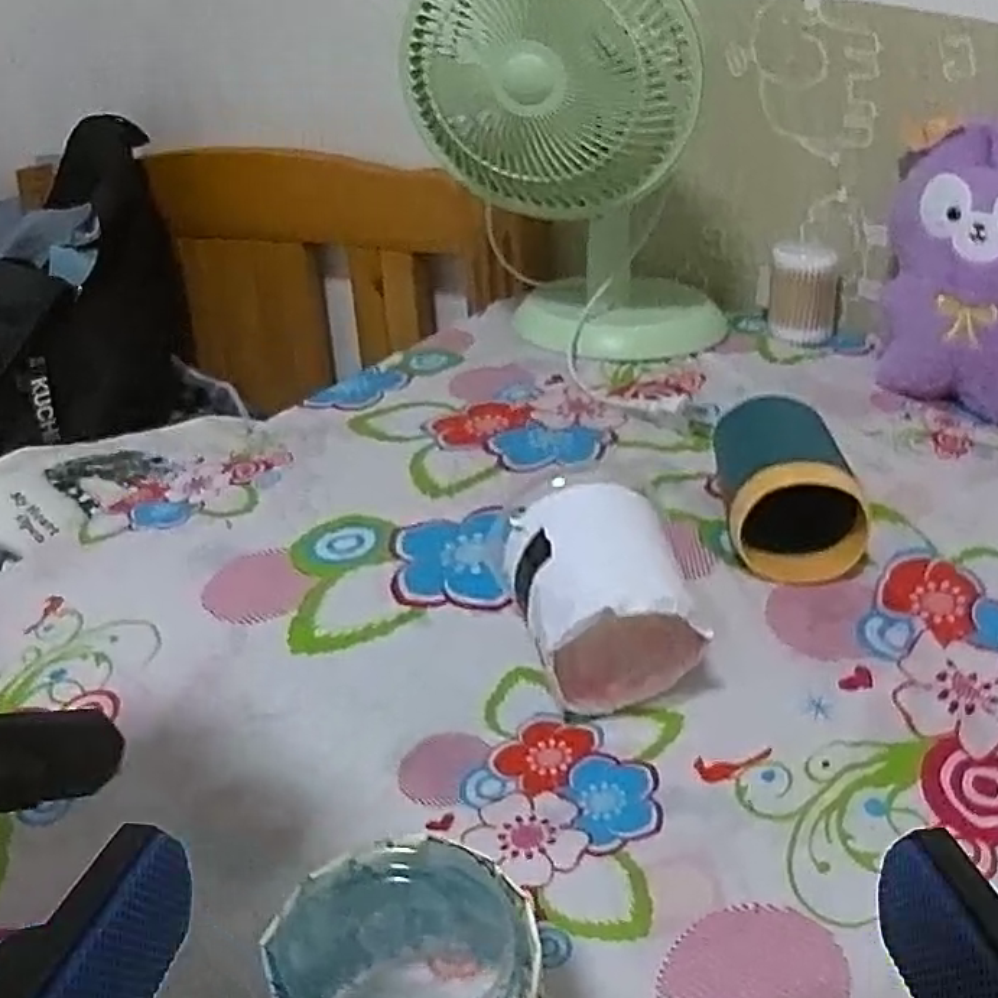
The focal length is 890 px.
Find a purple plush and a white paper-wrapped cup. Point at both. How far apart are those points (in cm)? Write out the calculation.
Purple plush: at (984, 226), depth: about 52.0 cm
White paper-wrapped cup: at (591, 563), depth: about 31.4 cm
Offset across the image: about 37.8 cm
Depth offset = 52.0 - 31.4 = 20.6 cm
Straight-line distance = sqrt(offset across the image^2 + depth offset^2) = sqrt(37.8^2 + 20.6^2) = 43.0 cm
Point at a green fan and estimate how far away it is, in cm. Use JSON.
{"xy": [550, 49], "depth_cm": 49.2}
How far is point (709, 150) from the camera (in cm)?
68.1
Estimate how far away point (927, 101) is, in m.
0.559
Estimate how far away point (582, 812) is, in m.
0.303
